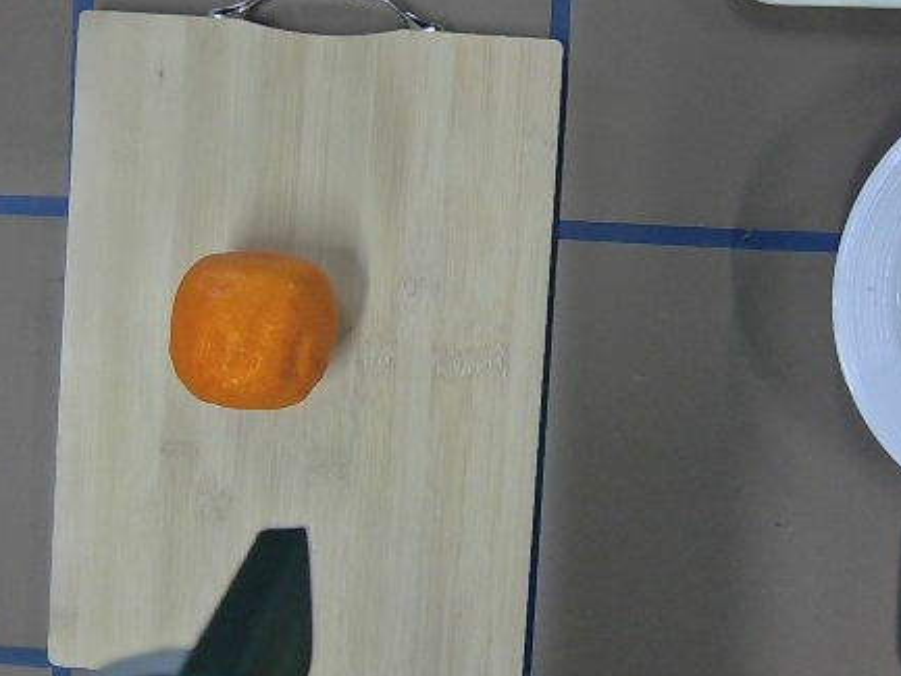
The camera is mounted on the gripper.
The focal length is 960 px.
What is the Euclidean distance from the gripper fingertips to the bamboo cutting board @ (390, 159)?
Something like 34.6 cm.
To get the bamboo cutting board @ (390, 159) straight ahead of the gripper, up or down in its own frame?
Move up.
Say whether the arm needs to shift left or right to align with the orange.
I'm going with left.
